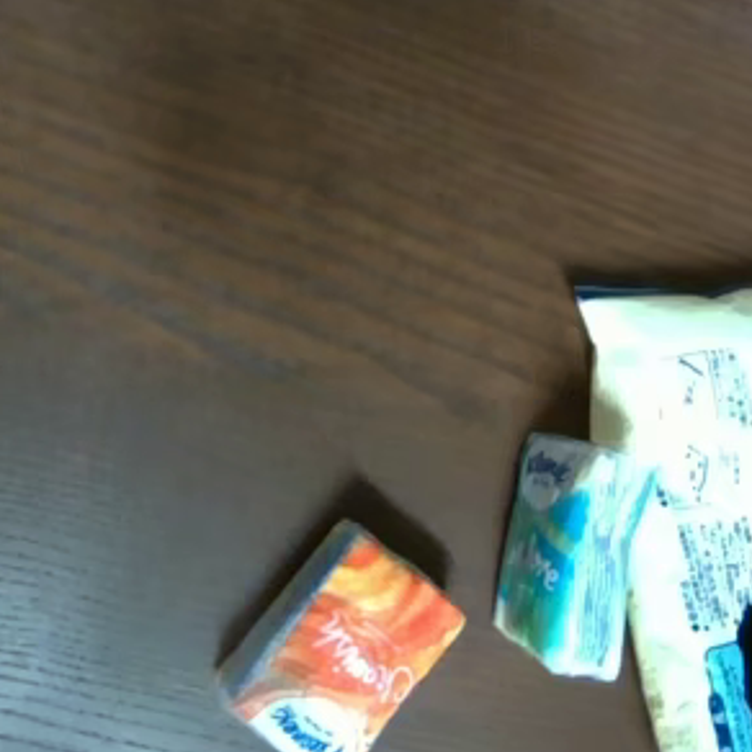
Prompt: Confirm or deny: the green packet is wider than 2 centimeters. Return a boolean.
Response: true

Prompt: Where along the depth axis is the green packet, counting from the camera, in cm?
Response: 27.2 centimeters

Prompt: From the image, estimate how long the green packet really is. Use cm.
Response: 7.2 centimeters

